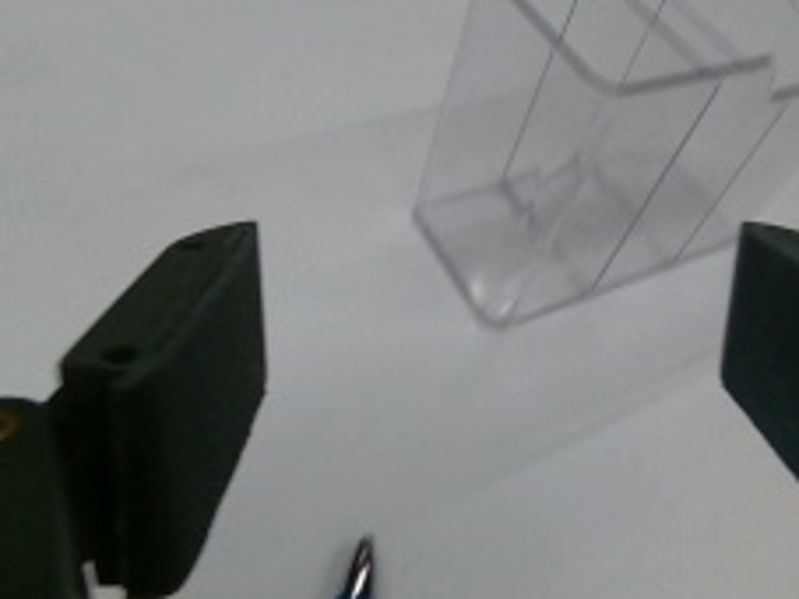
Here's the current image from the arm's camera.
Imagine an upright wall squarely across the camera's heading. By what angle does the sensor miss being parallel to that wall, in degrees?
52°
